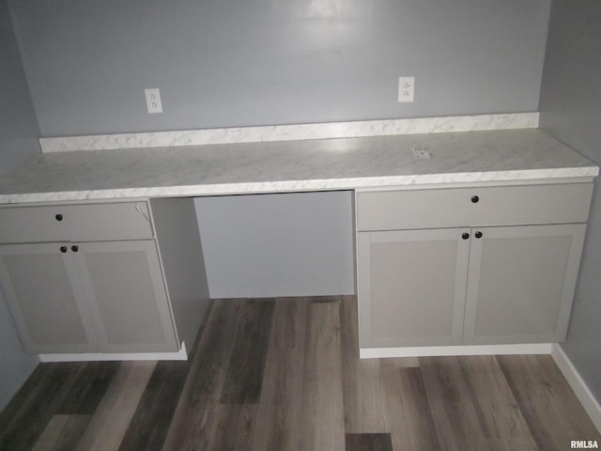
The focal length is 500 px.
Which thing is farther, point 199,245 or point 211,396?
point 199,245

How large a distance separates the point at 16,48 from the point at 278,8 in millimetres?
1232

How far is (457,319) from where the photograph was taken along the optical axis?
2168 mm

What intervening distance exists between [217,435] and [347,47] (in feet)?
5.74

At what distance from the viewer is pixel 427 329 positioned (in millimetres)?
2201

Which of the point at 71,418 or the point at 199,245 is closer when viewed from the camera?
the point at 71,418

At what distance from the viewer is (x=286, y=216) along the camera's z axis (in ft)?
8.52

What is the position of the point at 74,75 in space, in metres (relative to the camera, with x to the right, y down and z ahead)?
(-1.08, -0.71, 2.40)

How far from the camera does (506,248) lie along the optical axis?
79.4 inches

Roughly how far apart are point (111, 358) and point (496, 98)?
86.6 inches

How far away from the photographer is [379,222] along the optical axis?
200cm

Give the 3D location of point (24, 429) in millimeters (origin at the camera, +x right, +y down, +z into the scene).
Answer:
(-1130, 837, 2068)

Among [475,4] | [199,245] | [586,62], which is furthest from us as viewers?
[199,245]

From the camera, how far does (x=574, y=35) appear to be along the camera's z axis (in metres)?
1.96

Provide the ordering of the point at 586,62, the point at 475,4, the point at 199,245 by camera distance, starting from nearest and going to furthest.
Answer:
1. the point at 586,62
2. the point at 475,4
3. the point at 199,245

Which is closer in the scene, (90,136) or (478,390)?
(478,390)

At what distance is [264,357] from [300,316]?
0.35 m

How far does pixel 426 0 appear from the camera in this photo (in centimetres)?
220

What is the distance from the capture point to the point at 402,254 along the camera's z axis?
81.0 inches

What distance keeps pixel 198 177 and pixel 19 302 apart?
101cm

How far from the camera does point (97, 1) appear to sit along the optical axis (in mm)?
2266

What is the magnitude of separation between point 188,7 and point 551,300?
6.62 ft

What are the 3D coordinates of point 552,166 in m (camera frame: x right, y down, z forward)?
(0.94, -0.22, 1.87)
